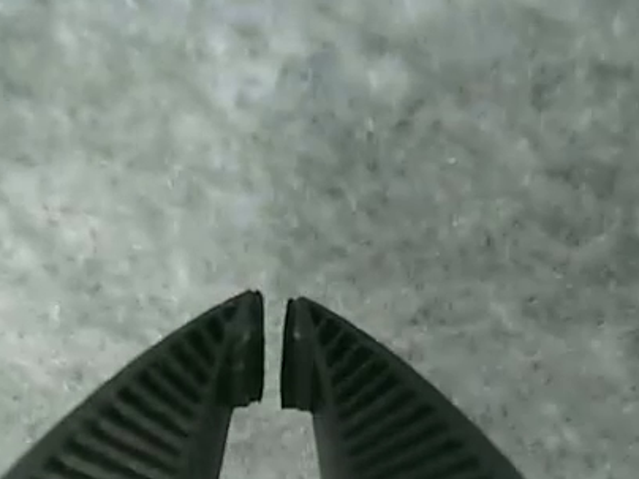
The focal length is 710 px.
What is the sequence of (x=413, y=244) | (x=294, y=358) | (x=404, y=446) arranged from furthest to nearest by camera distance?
(x=413, y=244)
(x=294, y=358)
(x=404, y=446)

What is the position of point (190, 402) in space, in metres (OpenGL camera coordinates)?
(-0.018, -0.023, -0.102)

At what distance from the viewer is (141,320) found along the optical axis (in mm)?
144

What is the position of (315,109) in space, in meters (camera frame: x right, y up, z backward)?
(-0.001, 0.025, -0.134)

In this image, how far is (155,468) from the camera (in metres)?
0.089

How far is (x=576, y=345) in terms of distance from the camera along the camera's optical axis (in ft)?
0.470

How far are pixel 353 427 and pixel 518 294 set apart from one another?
0.056 metres

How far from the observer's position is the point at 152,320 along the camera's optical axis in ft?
0.471

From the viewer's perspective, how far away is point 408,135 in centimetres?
13.5

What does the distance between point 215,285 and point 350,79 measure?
0.158 ft

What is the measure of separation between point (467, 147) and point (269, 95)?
39mm

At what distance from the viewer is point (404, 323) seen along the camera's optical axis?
0.143 m

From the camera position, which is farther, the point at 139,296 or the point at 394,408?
the point at 139,296

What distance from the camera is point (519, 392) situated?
0.145m

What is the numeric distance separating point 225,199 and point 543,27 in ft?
0.223

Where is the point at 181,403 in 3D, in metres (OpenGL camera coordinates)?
(-0.019, -0.023, -0.100)

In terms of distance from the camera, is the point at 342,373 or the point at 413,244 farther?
the point at 413,244

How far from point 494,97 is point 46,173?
3.41 inches

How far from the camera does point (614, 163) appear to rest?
0.444ft

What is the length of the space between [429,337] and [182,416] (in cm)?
6.0

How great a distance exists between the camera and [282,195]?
13.8 centimetres

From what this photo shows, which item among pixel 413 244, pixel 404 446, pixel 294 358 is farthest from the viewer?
pixel 413 244

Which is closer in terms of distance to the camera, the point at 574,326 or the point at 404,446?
the point at 404,446
